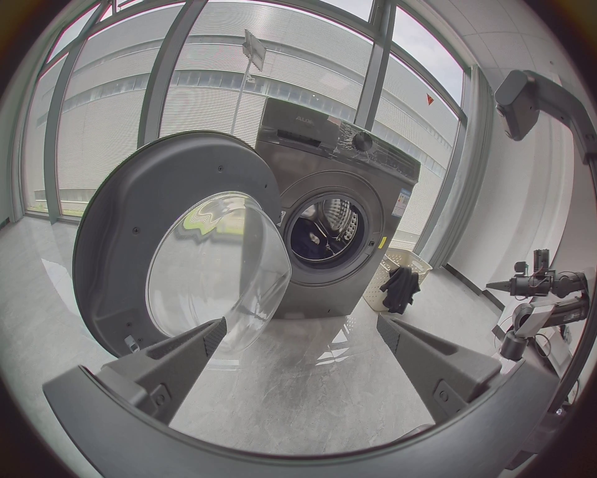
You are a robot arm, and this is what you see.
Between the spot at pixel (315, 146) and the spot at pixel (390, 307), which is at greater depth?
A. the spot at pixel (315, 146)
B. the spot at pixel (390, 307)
B
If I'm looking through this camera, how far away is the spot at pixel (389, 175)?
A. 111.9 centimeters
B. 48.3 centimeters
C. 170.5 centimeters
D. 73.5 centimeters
B
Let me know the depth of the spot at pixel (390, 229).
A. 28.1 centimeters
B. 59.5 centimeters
B
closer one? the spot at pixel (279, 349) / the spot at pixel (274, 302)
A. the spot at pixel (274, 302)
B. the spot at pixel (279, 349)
A
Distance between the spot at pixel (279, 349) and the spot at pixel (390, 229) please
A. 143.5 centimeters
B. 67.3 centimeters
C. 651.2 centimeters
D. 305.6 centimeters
B
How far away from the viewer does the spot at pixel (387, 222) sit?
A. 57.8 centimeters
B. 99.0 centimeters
A
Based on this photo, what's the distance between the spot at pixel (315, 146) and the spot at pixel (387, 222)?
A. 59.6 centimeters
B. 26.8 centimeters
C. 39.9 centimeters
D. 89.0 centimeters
C
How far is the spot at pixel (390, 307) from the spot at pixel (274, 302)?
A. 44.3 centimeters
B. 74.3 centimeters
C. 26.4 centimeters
B
